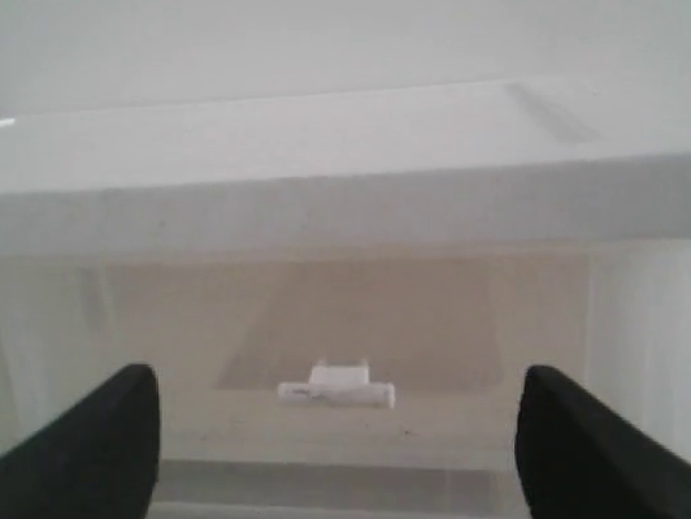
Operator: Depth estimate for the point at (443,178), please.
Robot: 14.3 centimetres
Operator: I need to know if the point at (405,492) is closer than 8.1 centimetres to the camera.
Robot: no
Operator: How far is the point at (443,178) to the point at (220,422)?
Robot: 10.8 centimetres
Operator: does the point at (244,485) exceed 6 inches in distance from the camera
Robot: yes
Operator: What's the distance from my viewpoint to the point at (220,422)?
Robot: 20.1 centimetres
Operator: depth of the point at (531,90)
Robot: 31.2 centimetres
